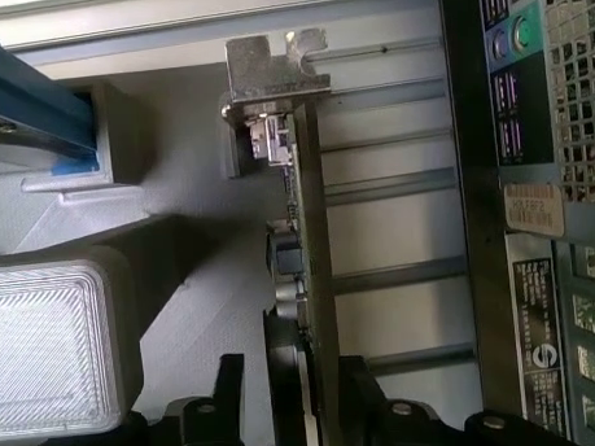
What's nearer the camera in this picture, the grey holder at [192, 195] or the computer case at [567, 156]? the computer case
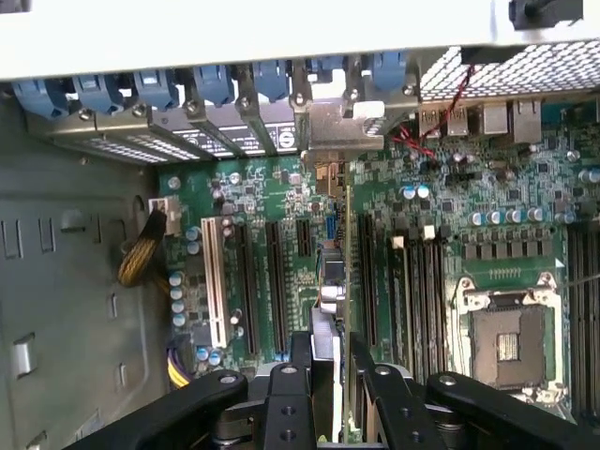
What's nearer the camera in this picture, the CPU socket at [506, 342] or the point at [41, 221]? the point at [41, 221]
